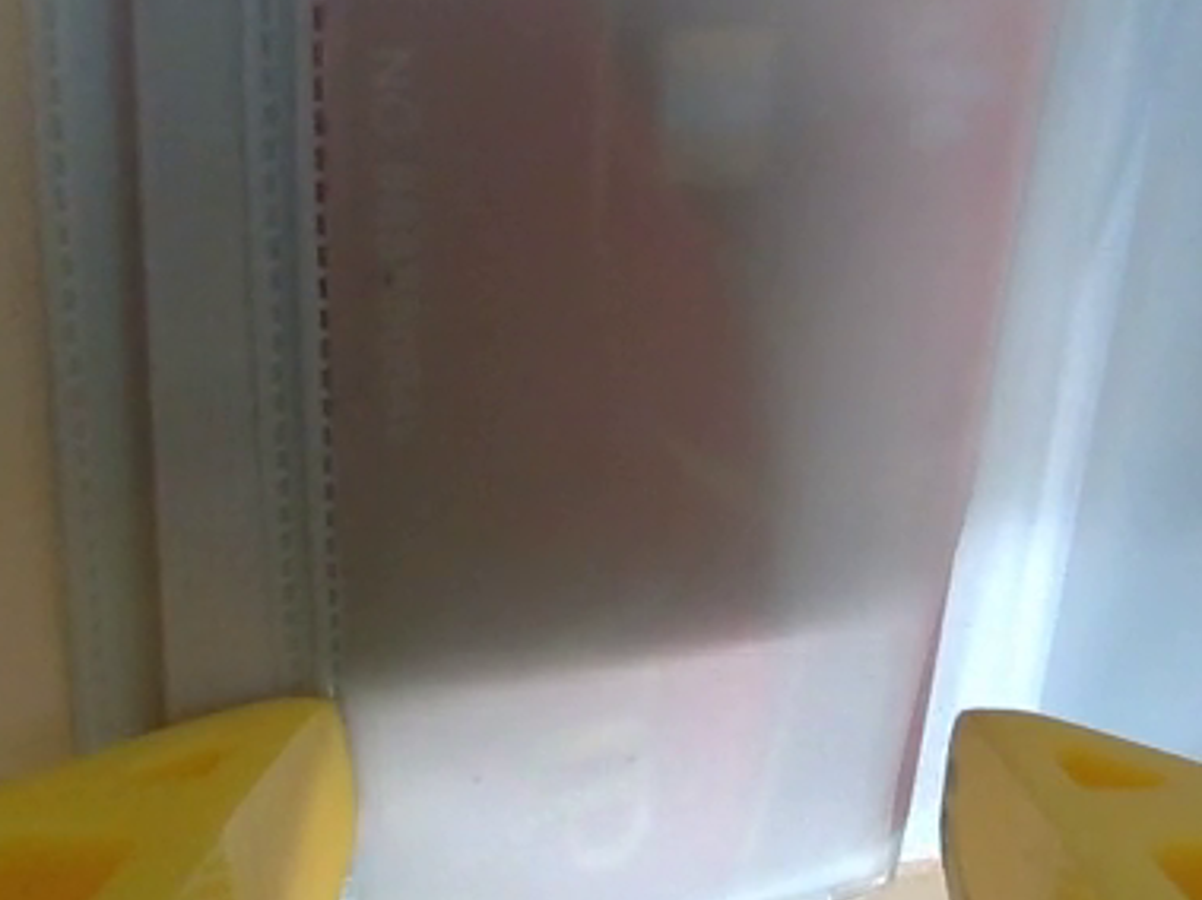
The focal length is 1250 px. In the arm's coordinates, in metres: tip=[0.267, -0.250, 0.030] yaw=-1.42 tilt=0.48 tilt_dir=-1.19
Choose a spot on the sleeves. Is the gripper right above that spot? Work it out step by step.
Sleeves: pixel (689, 394)
Going straight down, the gripper lands at: (594, 693)
Gap right in the picture ≈ 0.008 m
Gap up in the picture ≈ 0.025 m
Picture right, in the arm's axes = (cos(yaw), sin(yaw)) = (cos(-1.42), sin(-1.42)) = (0.150, -0.989)
Picture up, in the arm's axes = (-sin(yaw), cos(yaw)) = (0.989, 0.150)
Move = gap right · picture right + gap up · picture up = 0.008 · (0.150, -0.989) + 0.025 · (0.989, 0.150) = (0.026, -0.004) m
New position = tip + move = (0.267, -0.250) + (0.026, -0.004) = (0.293, -0.254) m
Length of the move = √(0.026² + (-0.004)²) = 0.026 m
Lined up (within 0.02 m)? 0.026 ≥ 0.02, so no
